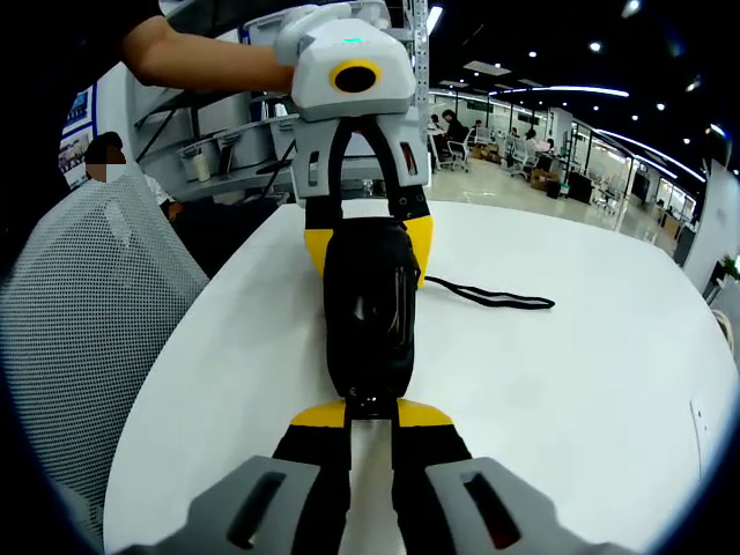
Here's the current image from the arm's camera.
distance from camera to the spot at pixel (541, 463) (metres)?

0.092

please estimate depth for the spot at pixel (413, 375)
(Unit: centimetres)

15.4

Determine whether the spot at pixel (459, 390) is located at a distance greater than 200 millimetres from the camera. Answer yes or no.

no

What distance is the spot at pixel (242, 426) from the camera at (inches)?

4.7

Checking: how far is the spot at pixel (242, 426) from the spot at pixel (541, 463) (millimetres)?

188

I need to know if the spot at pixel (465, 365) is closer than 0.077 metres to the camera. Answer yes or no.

no

